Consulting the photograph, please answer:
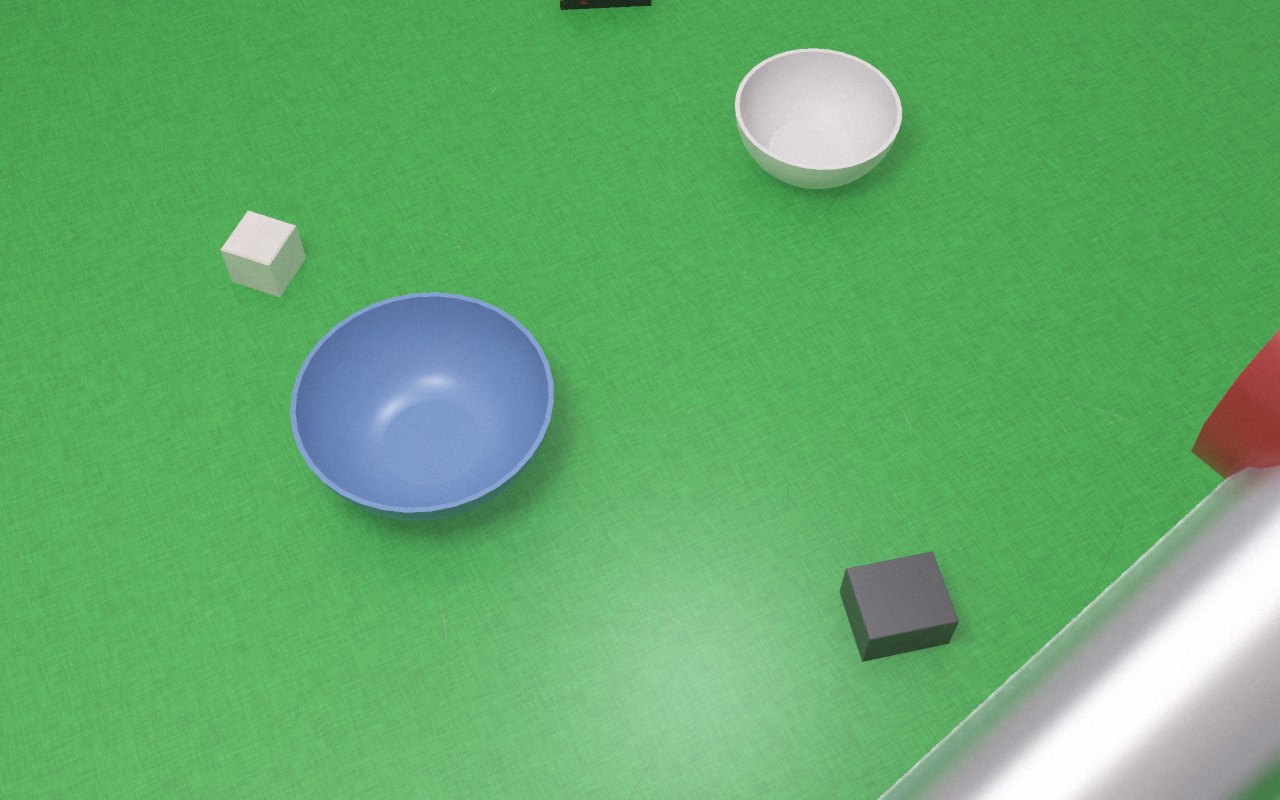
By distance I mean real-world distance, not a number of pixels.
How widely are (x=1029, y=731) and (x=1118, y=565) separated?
18.03 inches

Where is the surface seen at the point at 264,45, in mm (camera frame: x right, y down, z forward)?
(-276, -261, 1052)

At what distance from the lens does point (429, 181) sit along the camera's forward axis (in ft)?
3.215

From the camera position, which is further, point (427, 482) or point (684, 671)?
point (427, 482)

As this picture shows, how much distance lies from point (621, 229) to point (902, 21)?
290 mm

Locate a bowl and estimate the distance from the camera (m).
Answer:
[422,405], 0.876 m

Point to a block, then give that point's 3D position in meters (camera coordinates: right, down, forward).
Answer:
(898, 606), at (0.140, 0.112, 0.775)

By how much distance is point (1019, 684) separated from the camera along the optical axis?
0.412 metres

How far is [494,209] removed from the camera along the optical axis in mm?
966

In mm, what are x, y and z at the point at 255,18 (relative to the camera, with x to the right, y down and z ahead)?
(-287, -285, 1067)

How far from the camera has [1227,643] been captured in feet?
1.251

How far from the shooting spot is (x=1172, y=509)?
842 millimetres

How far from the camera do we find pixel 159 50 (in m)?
1.048

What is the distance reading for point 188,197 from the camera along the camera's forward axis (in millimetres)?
971

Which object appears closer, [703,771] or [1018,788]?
[1018,788]

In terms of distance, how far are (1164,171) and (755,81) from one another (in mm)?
289

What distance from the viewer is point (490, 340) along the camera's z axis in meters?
0.869

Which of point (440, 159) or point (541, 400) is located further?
point (440, 159)

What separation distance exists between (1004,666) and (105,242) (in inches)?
24.84
